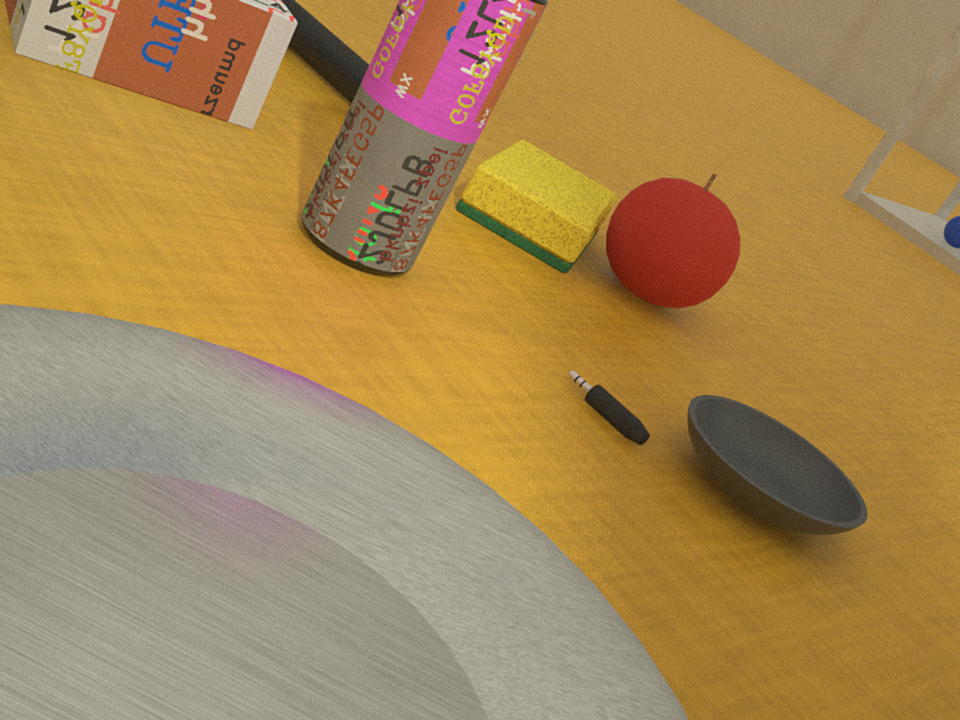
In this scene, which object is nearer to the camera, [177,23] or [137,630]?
[137,630]

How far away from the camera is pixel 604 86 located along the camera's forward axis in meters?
1.22

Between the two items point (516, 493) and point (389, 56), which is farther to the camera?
point (389, 56)

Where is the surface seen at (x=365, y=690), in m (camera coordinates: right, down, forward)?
(-0.026, 0.076, 0.259)

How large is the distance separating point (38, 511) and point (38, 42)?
1.016 ft

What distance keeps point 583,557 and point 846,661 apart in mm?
105

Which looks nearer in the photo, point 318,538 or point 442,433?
point 318,538

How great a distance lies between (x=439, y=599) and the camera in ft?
0.98

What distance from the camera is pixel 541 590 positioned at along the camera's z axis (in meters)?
0.31

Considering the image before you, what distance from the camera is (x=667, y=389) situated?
0.53 metres

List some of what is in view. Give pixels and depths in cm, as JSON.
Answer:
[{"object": "bowl", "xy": [772, 468], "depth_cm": 49.5}]

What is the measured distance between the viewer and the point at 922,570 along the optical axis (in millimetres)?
491

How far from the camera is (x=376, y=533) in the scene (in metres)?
0.31

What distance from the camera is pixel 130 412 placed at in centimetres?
29.6

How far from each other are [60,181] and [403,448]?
177 mm

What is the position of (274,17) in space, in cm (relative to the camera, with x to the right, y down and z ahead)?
(-9.7, -16.1, 52.9)

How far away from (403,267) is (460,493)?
0.558 feet

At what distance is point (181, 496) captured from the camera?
28.6 cm
